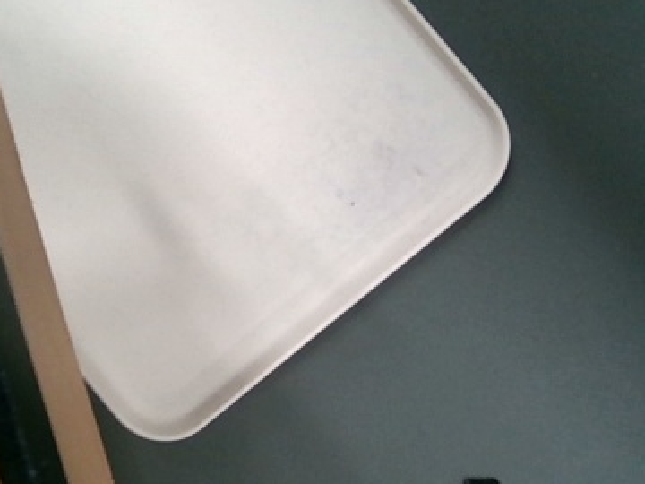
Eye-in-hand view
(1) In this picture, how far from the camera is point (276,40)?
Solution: Around 38.1 centimeters.
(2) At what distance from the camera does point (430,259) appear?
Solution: It's about 38.6 centimeters away.
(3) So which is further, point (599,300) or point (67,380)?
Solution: Looks like point (599,300).
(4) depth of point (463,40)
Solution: 37.8 centimeters from the camera.
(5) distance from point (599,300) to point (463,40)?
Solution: I'd say 16.0 centimeters.
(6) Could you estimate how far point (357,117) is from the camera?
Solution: Somewhere near 38.2 centimeters.
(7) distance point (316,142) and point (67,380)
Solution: Roughly 21.3 centimeters.
